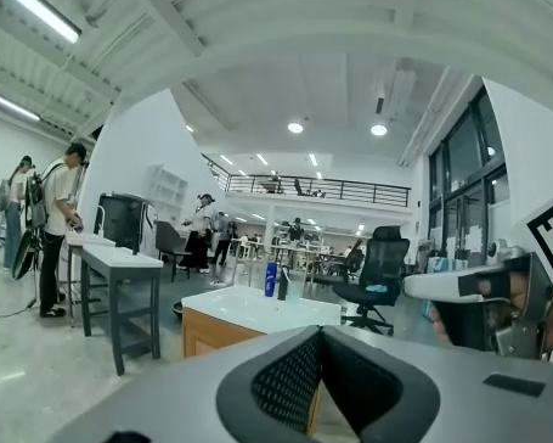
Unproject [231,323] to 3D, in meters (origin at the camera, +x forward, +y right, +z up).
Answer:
(0.590, -0.167, -0.346)

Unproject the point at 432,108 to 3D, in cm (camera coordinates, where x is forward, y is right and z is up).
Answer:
(306.7, 353.9, 286.0)

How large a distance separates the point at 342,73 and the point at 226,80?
11.236 feet

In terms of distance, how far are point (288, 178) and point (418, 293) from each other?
7.339 meters

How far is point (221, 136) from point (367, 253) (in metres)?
8.054

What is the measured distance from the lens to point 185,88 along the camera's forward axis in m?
5.359

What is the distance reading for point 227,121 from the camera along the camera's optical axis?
6.906 metres

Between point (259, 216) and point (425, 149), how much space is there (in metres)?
6.263

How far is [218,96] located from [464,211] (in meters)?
7.786

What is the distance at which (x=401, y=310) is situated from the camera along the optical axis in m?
2.096

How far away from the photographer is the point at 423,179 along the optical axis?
4.422 meters

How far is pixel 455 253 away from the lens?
270.3 cm

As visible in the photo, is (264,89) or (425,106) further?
(264,89)

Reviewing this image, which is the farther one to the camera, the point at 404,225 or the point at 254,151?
the point at 254,151

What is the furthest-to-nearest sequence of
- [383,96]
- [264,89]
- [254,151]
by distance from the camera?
1. [254,151]
2. [264,89]
3. [383,96]

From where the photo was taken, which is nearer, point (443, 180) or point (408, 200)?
point (443, 180)

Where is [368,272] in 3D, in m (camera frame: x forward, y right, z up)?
(1.689, 0.946, -0.524)

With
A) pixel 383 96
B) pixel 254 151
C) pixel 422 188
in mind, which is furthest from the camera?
pixel 254 151

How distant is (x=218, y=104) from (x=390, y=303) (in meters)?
7.519

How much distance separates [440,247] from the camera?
3364mm

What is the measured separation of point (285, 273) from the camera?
2.822 feet

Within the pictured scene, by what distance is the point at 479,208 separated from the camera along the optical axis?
2.123 m

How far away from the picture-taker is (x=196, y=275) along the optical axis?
10.238 ft
